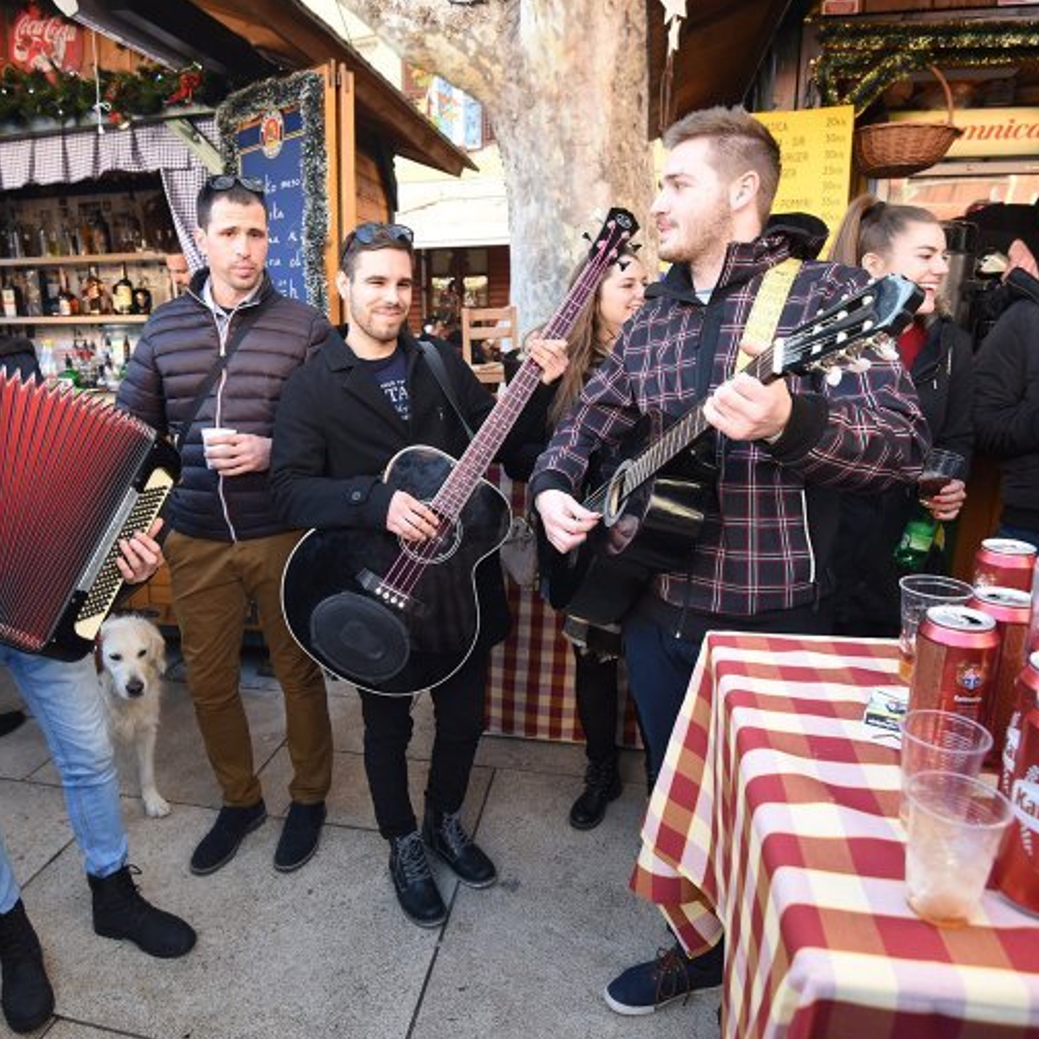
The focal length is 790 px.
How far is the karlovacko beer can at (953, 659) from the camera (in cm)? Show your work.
Edge pixels: (962, 605), (948, 712)
Physical size ≈ 15.7 cm
Size in the image = √((962 - 948)² + (712 - 605)²) = 108 px
Distance = focal length × physical size / size in the image = 790 × 15.7 / 108 = 114.8 cm
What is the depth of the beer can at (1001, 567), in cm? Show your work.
Edge pixels: (973, 564), (1035, 564)
Physical size ≈ 10.4 cm
Size in the image = 1035 - 973 = 62 px
Distance = focal length × physical size / size in the image = 790 × 10.4 / 62 = 132.5 cm
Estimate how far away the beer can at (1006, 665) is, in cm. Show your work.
Edge pixels: (997, 586), (997, 765)
Physical size ≈ 27.2 cm
Size in the image = 765 - 586 = 179 px
Distance = focal length × physical size / size in the image = 790 × 27.2 / 179 = 120.0 cm
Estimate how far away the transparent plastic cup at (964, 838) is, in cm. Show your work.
Edge pixels: (957, 773), (957, 923)
Physical size ≈ 17.5 cm
Size in the image = 923 - 773 = 150 px
Distance = focal length × physical size / size in the image = 790 × 17.5 / 150 = 92.2 cm
